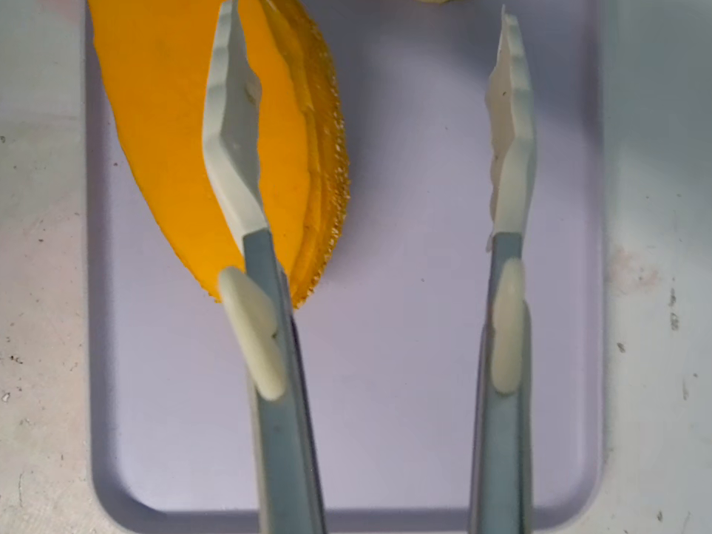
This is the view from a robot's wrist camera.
distance camera the point at (441, 291)
I need it in m. Roughly is fine. Tell me briefly.
The point at (441, 291) sits 0.27 m from the camera.

Give me the direct distance from the point at (245, 466) to the point at (38, 128). I need it in m. Roughly is fine. Answer in a sentence.
Measured in 3D, the distance from the point at (245, 466) to the point at (38, 128) is 0.20 m.

please estimate depth for the point at (588, 484)
I need it in m. Roughly is fine. Answer in a sentence.
In camera coordinates, the point at (588, 484) has a depth of 0.25 m.

Please report the distance between the lens and the point at (401, 515). I need it in m. Roughly is fine. Answer in a sentence.
The point at (401, 515) lies at roughly 0.26 m from the camera.

Which one is closer up, the point at (38, 128) or the point at (300, 92)? Answer in a sentence.
Between the point at (38, 128) and the point at (300, 92), the lens is nearest to the point at (300, 92).

Give me the range from the camera to the point at (673, 494). I need it in m. Roughly is fine. Answer in a sentence.
From where the picture was taken, the point at (673, 494) is about 0.26 m away.

How far off is the point at (245, 466) from whoever took this picture (m)? Roughly is fine. Answer in a sentence.
The photo places the point at (245, 466) at a depth of 0.27 m.

